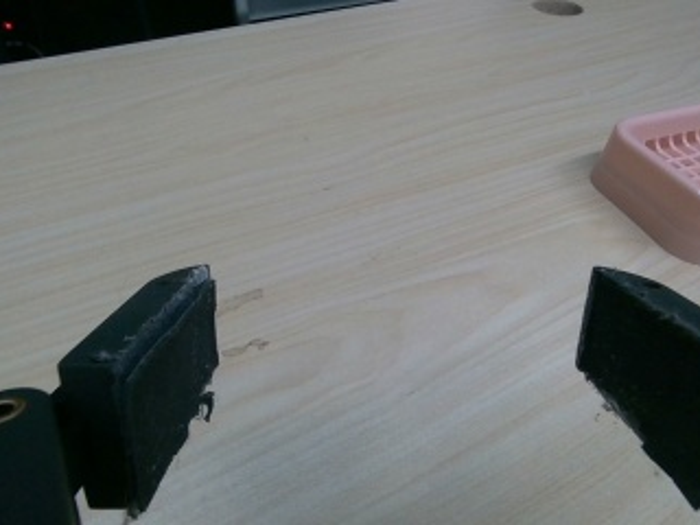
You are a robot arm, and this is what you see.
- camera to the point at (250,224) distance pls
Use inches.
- It's roughly 9.7 inches from the lens.
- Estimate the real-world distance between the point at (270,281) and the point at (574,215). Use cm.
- Estimated: 16.2 centimeters.
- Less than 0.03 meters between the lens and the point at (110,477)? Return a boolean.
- False
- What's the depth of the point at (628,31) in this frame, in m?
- 0.418 meters or so.
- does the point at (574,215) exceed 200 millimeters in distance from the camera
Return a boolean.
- True
